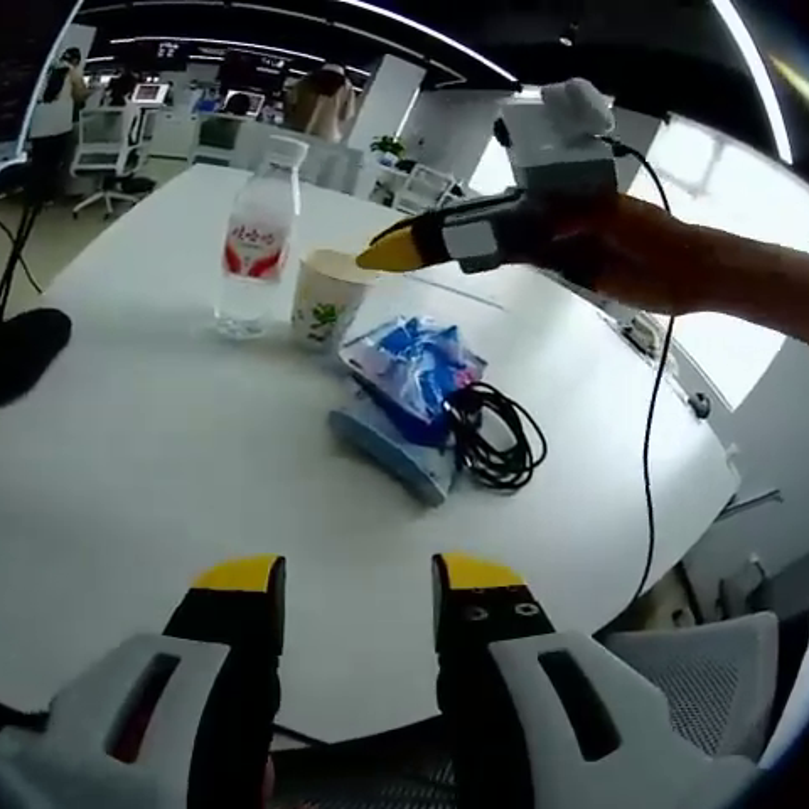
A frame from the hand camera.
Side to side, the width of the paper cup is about two inches.
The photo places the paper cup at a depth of eleven inches.
